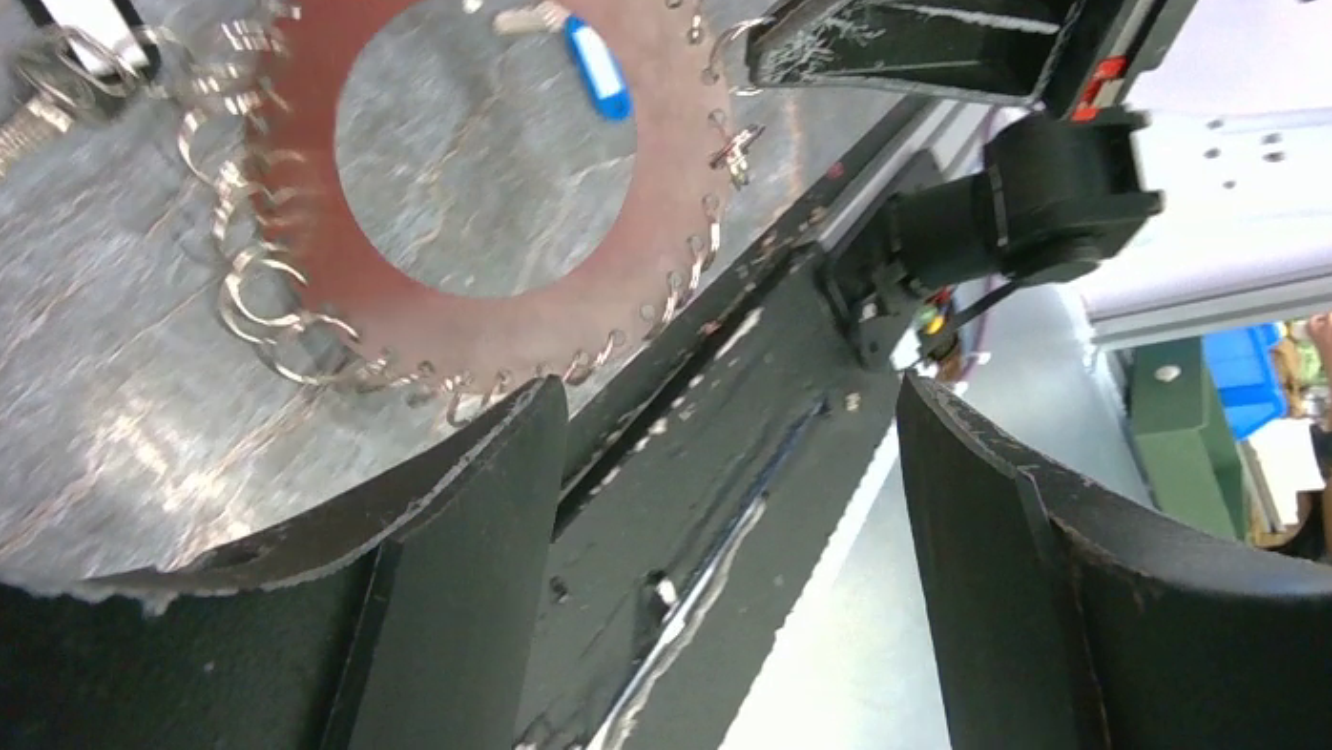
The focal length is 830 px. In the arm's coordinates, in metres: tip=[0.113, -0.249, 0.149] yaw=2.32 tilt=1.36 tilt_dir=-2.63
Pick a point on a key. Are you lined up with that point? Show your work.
Key: pixel (73, 100)
Spot straight below the gripper: (354, 479)
Error right in the image ≈ -0.089 m
Error up in the image ≈ 0.085 m
Image right, in the arm's axes = (cos(yaw), sin(yaw)) = (cos(2.32), sin(2.32)) = (-0.681, 0.732)
Image up, in the arm's axes = (-sin(yaw), cos(yaw)) = (-0.732, -0.681)
Move = error right × image right + error up × image up = -0.089 × (-0.681, 0.732) + 0.085 × (-0.732, -0.681) = (-0.002, -0.123) m
Target = tip + move = (0.113, -0.249) + (-0.002, -0.123) = (0.111, -0.372) m
Length of the move = √((-0.002)² + (-0.123)²) = 0.123 m
Lined up (within 0.02 m)? 0.123 ≥ 0.02, so no
